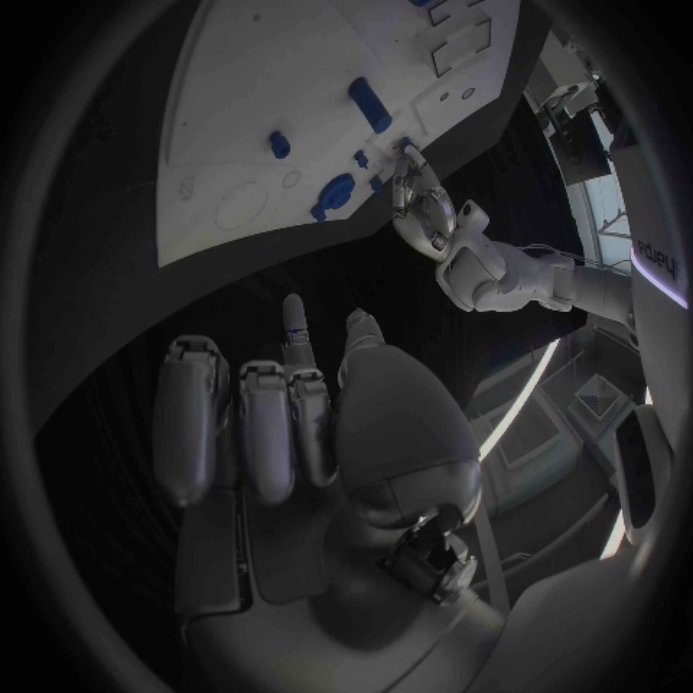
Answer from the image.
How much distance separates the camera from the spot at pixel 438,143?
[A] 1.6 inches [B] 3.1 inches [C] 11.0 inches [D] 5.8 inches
[C]
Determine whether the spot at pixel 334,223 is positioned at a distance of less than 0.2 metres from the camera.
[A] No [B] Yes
[A]
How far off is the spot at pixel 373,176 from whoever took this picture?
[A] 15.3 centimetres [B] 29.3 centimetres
[B]
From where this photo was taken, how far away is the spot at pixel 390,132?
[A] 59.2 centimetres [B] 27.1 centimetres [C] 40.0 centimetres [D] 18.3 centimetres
[D]
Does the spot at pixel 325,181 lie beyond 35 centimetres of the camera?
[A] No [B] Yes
[A]
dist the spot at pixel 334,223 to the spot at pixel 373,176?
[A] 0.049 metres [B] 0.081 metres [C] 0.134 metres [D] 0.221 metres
[C]
